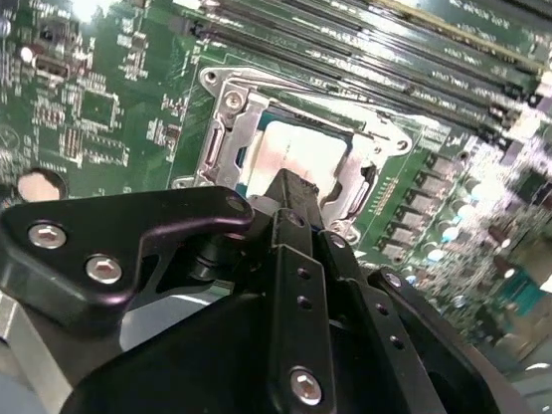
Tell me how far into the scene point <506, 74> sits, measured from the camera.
I'd estimate 0.174 metres.
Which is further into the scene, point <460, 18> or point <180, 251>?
point <460, 18>
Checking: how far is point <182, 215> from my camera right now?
Its depth is about 0.099 metres.
